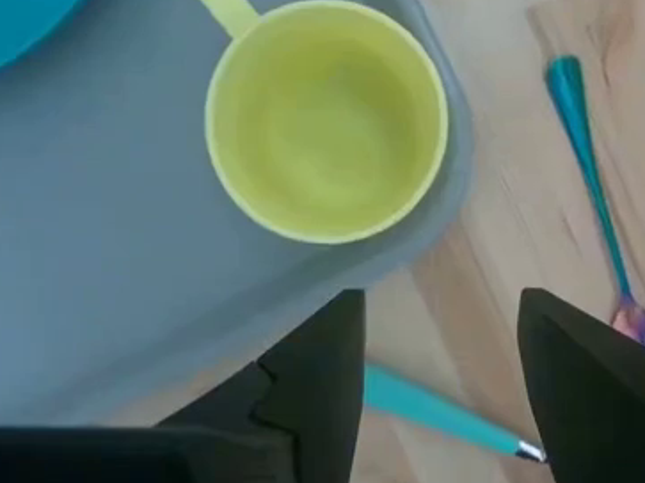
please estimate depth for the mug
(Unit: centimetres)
Depth: 28.6 cm.

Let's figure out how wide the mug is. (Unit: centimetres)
Just about 8.6 cm.

